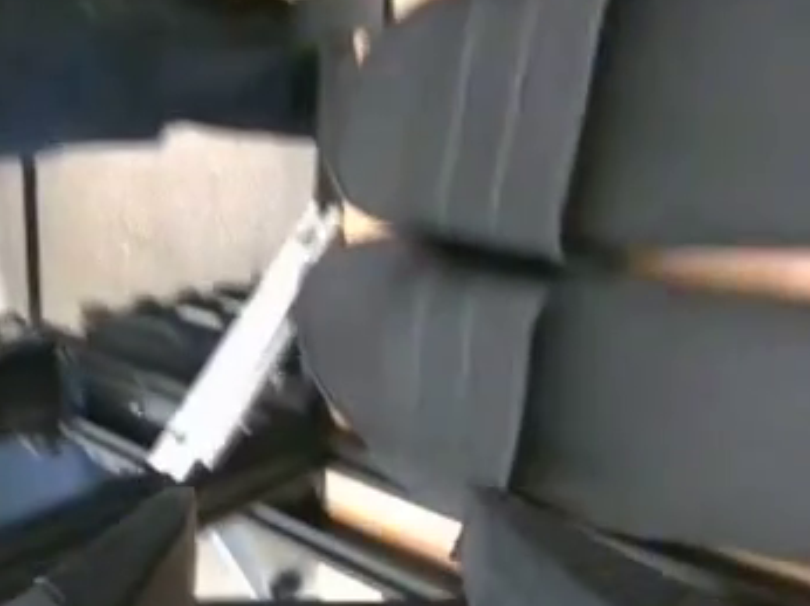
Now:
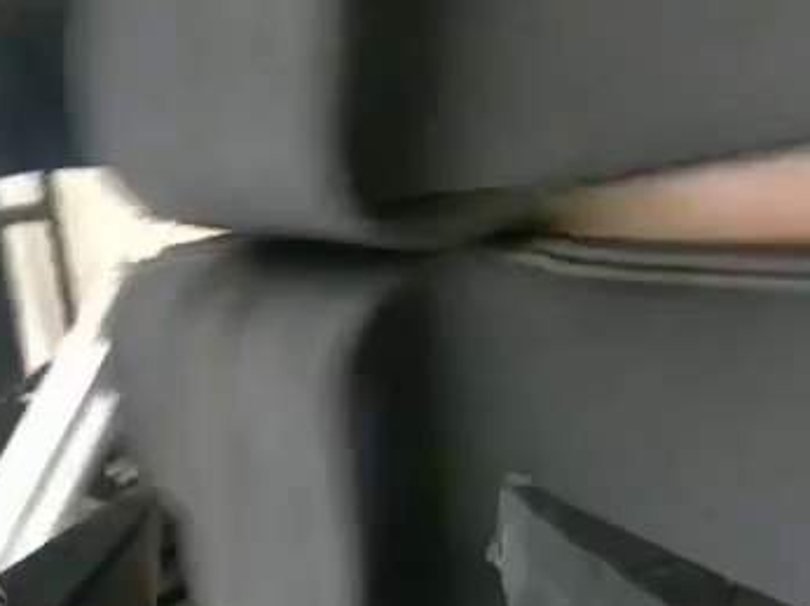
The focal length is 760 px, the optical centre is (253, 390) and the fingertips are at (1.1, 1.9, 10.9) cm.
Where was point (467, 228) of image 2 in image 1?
[584, 262]
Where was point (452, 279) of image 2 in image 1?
[583, 297]
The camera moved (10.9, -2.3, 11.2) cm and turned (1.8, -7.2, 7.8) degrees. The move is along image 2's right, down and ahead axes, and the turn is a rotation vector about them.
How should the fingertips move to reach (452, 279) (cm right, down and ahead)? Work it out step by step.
In image 1: (583, 297)
Lens distortion: small
With the camera's turn undone = (583, 297) rotated by (-1.8, 7.2, -7.8) degrees = (686, 263)
Parallax in x = 686 - 452 = 234 px
Pixels from centre = 686 - 253 = 433 px
Depth = (focal length * move right - pixels from centre * move ahead) / parallax = (760 * 10.9 - 433 * 11.2) / 234 = (8284 - 4849.6) / 234 = 3434.4 / 234 = 14.7 cm
Right of the camera = (x - centre x) * depth / focal length = (452 - 253) * 14.7 / 760 = 3.8 cm
Down from the camera = (y - centre y) * depth / focal length = (279 - 390) * 14.7 / 760 = -2.1 cm
From the fingertips = (right, down, depth) - fingertips = (3.8, -2.1, 14.7) - (1.1, 1.9, 10.9) = (2.7, -4.0, 3.8) cm
Between the fingers? no
